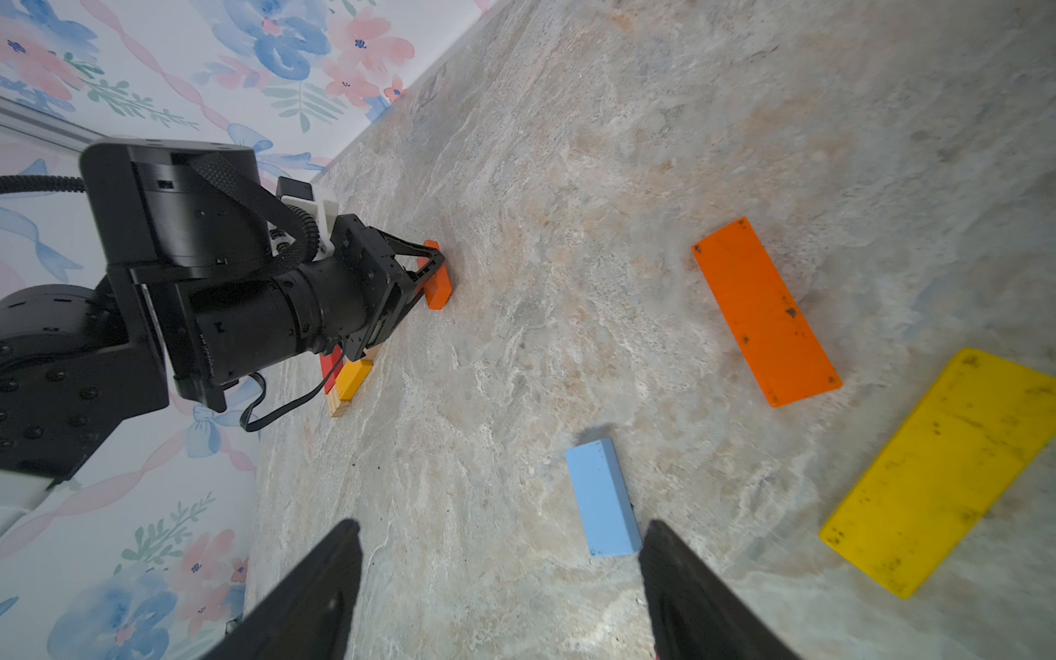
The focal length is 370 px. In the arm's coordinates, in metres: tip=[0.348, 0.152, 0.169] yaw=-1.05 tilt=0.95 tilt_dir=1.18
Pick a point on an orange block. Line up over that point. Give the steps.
Orange block: at (779, 345)
Spot straight below the gripper: (686, 478)
Gap right in the image ≈ 0.054 m
Gap up in the image ≈ 0.064 m
Image right, in the arm's axes = (cos(yaw), sin(yaw)) = (cos(-1.05), sin(-1.05)) = (0.498, -0.867)
Image up, in the arm's axes = (-sin(yaw), cos(yaw)) = (0.867, 0.498)
Move = gap right × image right + gap up × image up = 0.054 × (0.498, -0.867) + 0.064 × (0.867, 0.498) = (0.082, -0.015) m
Target = tip + move = (0.348, 0.152) + (0.082, -0.015) = (0.430, 0.137) m
Length of the move = √(0.082² + (-0.015)²) = 0.083 m
Already lined up (within 0.02 m)? 0.083 ≥ 0.02, so no
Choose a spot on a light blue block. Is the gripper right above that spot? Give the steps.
Light blue block: at (610, 528)
Spot straight below the gripper: (686, 478)
Gap right in the image ≈ -0.040 m
Gap up in the image ≈ -0.028 m
Image right, in the arm's axes = (cos(yaw), sin(yaw)) = (cos(-1.05), sin(-1.05)) = (0.498, -0.867)
Image up, in the arm's axes = (-sin(yaw), cos(yaw)) = (0.867, 0.498)
Move = gap right × image right + gap up × image up = -0.040 × (0.498, -0.867) + (-0.028) × (0.867, 0.498) = (-0.044, 0.021) m
Target = tip + move = (0.348, 0.152) + (-0.044, 0.021) = (0.304, 0.173) m
Length of the move = √((-0.044)² + 0.021²) = 0.049 m
Lined up (within 0.02 m)? 0.049 ≥ 0.02, so no
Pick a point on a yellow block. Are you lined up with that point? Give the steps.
Yellow block: at (878, 523)
Spot straight below the gripper: (686, 478)
Gap right in the image ≈ 0.076 m
Gap up in the image ≈ -0.008 m
Image right, in the arm's axes = (cos(yaw), sin(yaw)) = (cos(-1.05), sin(-1.05)) = (0.498, -0.867)
Image up, in the arm's axes = (-sin(yaw), cos(yaw)) = (0.867, 0.498)
Move = gap right × image right + gap up × image up = 0.076 × (0.498, -0.867) + (-0.008) × (0.867, 0.498) = (0.031, -0.070) m
Target = tip + move = (0.348, 0.152) + (0.031, -0.070) = (0.379, 0.082) m
Length of the move = √(0.031² + (-0.070)²) = 0.077 m
Lined up (within 0.02 m)? 0.077 ≥ 0.02, so no
